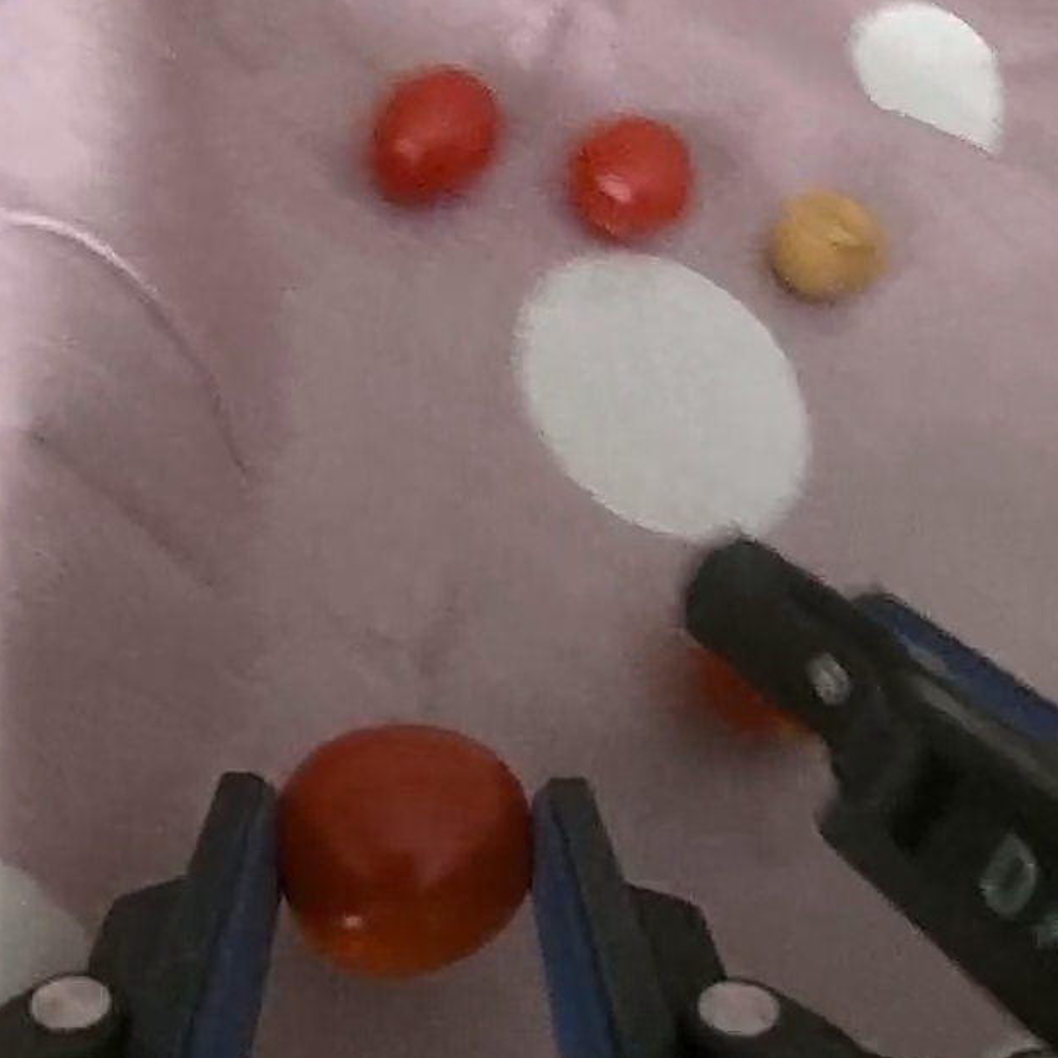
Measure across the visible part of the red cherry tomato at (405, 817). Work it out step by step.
Actual span ~ 3.0 cm
Edge pixels: (405, 724), (405, 980)
Span in pixels = 980 - 724 = 256 px
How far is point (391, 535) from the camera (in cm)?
17.2
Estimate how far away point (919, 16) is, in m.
0.277
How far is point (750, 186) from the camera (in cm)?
23.2
